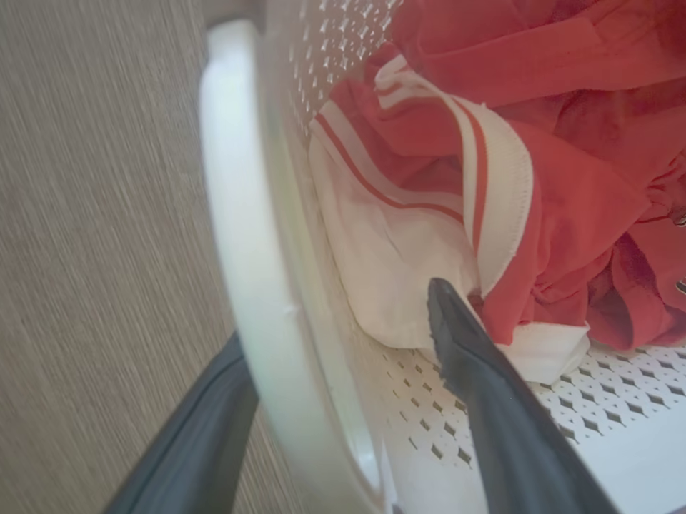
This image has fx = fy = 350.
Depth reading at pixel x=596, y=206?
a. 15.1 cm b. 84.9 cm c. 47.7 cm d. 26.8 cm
a
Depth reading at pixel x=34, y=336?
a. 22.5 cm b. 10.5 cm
a
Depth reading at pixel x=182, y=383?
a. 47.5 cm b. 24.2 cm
b
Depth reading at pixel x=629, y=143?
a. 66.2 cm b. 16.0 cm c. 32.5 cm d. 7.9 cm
b
